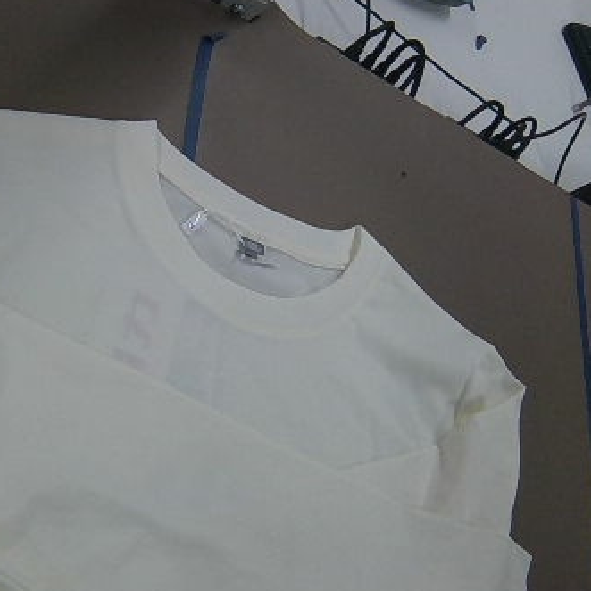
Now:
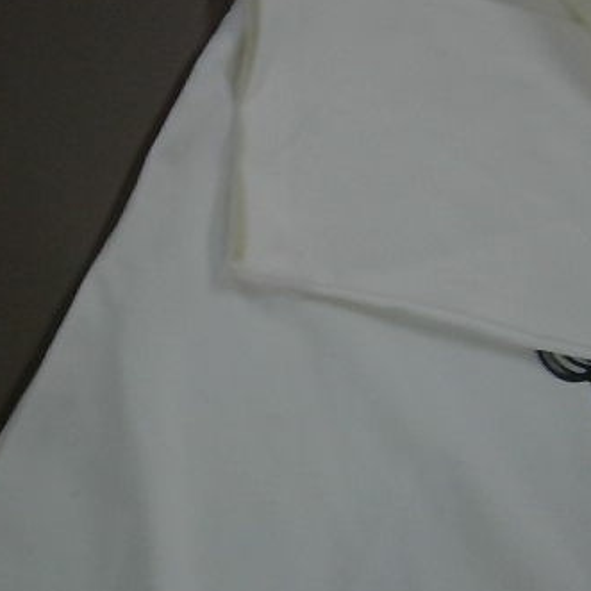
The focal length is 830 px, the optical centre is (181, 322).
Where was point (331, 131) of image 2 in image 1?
out of view
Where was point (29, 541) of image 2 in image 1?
out of view
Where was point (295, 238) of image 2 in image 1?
out of view
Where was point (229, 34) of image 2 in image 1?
out of view
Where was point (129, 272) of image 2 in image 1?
out of view
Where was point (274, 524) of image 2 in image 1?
out of view
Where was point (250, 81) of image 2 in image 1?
out of view
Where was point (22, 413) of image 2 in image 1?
out of view
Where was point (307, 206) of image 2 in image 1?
out of view
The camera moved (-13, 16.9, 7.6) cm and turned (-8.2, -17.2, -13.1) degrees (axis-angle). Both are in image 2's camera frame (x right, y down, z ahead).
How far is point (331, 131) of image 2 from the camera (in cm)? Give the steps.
Same point in image 1: out of view, so can't triangulate
Depth ≈ 28.0 cm
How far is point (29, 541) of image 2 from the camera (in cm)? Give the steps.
Same point in image 1: out of view, so can't triangulate
Depth ≈ 23.9 cm
